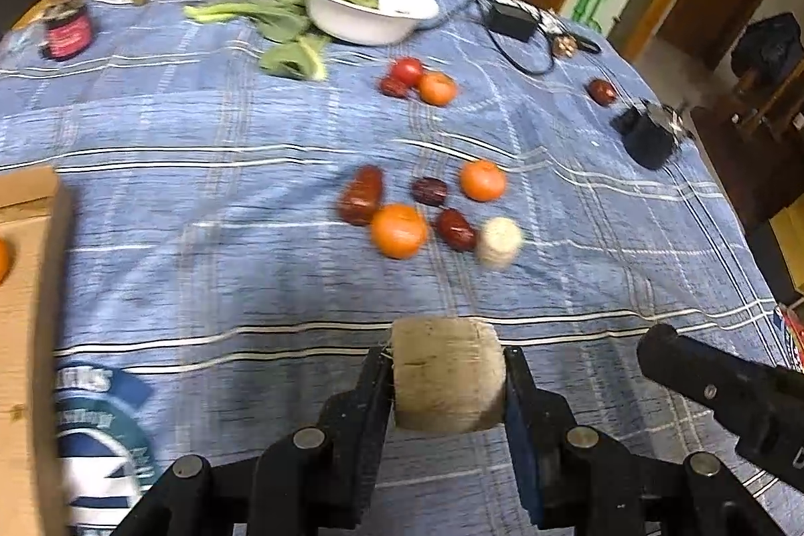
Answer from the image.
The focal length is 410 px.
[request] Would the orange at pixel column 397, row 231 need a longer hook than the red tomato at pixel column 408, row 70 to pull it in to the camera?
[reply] No
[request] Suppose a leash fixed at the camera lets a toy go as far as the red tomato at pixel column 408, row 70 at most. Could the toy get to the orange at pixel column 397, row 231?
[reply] Yes
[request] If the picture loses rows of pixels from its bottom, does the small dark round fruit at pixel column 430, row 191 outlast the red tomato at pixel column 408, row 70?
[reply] No
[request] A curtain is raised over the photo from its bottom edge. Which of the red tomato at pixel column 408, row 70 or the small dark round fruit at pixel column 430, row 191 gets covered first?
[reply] The small dark round fruit
